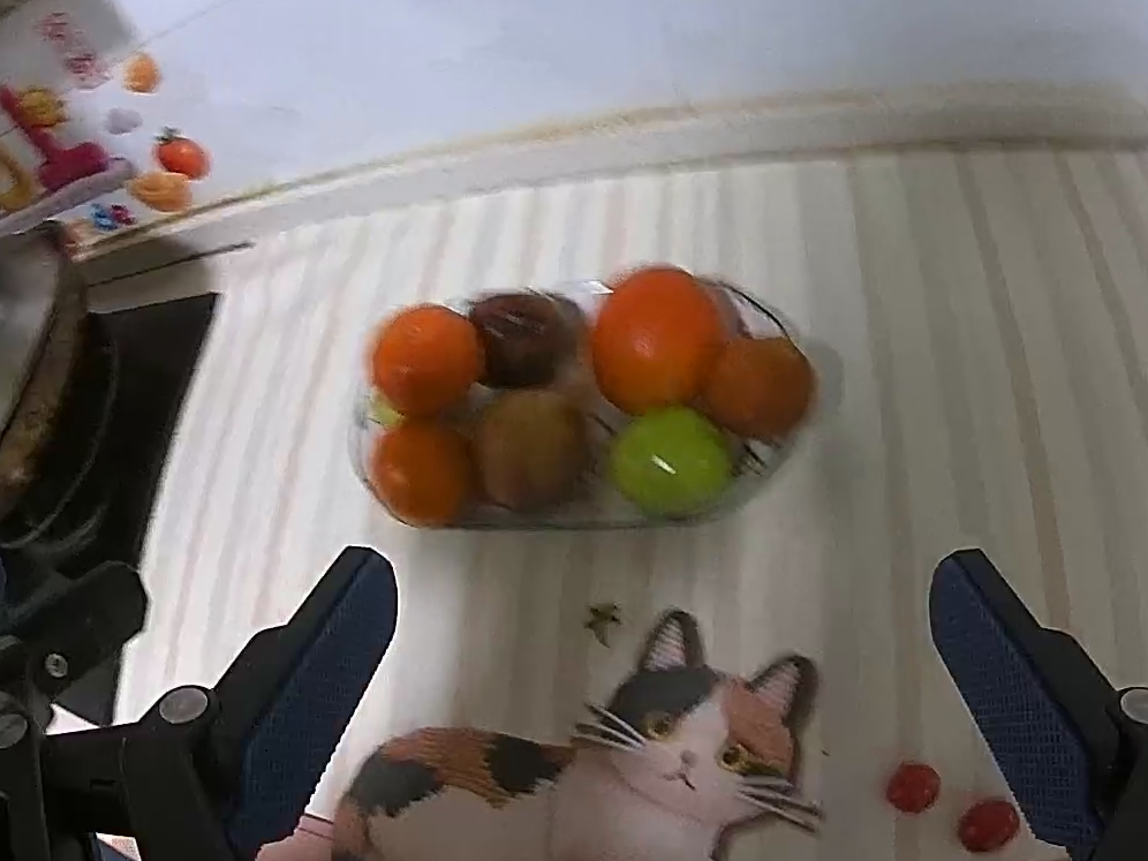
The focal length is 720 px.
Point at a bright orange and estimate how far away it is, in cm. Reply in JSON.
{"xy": [424, 359], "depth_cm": 35.3}
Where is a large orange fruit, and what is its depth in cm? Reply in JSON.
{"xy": [655, 342], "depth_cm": 36.1}
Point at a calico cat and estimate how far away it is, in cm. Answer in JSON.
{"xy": [489, 822], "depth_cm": 31.5}
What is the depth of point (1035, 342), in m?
0.397
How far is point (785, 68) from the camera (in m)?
0.456
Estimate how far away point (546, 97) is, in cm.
48.3
